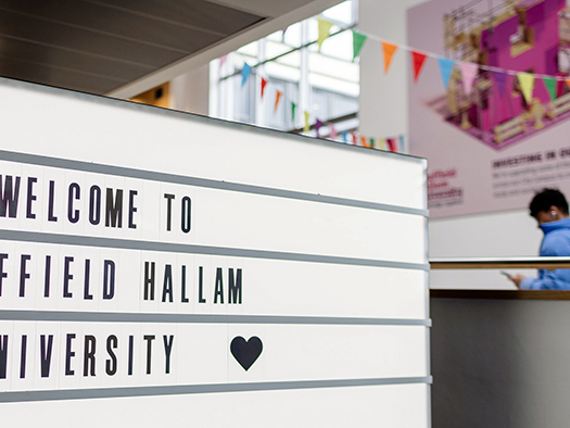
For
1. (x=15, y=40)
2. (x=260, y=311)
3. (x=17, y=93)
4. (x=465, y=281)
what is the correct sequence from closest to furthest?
1. (x=17, y=93)
2. (x=260, y=311)
3. (x=15, y=40)
4. (x=465, y=281)

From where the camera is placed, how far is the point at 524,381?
2475 mm

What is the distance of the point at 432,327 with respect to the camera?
2830 mm

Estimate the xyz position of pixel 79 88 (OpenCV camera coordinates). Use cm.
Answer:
(-85, -52, 280)

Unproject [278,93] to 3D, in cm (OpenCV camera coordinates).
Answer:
(-6, -106, 596)

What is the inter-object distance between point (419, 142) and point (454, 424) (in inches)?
170

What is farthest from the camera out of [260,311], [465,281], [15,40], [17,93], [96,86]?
[465,281]

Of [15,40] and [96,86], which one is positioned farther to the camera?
[96,86]

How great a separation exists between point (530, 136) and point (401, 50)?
1.74 meters

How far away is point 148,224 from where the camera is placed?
4.55 feet

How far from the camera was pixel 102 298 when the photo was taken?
4.30ft

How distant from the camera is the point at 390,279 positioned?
1739 millimetres

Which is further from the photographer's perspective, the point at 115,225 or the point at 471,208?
the point at 471,208

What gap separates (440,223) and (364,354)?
5.05 metres

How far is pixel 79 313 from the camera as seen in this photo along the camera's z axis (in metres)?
1.29

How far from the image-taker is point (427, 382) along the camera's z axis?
179cm

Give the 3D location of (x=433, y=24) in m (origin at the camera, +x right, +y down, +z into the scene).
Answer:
(1.45, -1.85, 6.66)

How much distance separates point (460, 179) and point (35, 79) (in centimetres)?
448

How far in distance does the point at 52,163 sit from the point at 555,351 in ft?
6.06

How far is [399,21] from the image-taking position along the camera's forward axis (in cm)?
705

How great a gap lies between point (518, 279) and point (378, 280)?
2058 millimetres

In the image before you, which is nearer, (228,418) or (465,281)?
(228,418)

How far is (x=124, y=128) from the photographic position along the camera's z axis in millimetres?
1382
